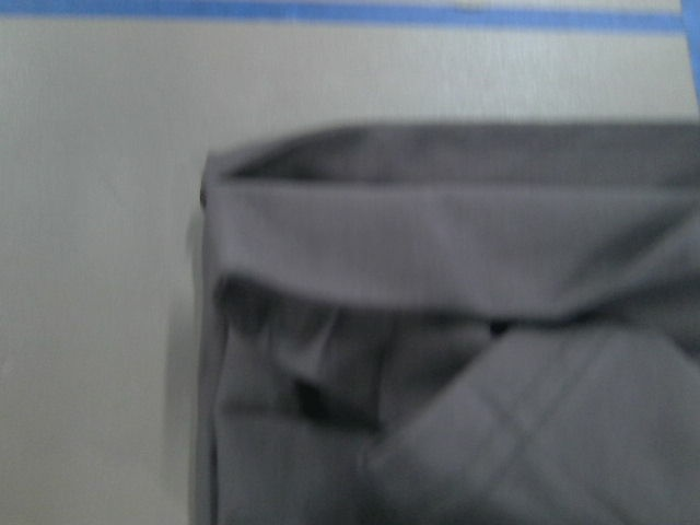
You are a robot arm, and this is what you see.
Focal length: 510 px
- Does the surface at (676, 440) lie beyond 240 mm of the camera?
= No.
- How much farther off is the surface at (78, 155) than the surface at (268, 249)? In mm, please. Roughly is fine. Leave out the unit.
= 36
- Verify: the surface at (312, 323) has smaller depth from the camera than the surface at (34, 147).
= Yes.
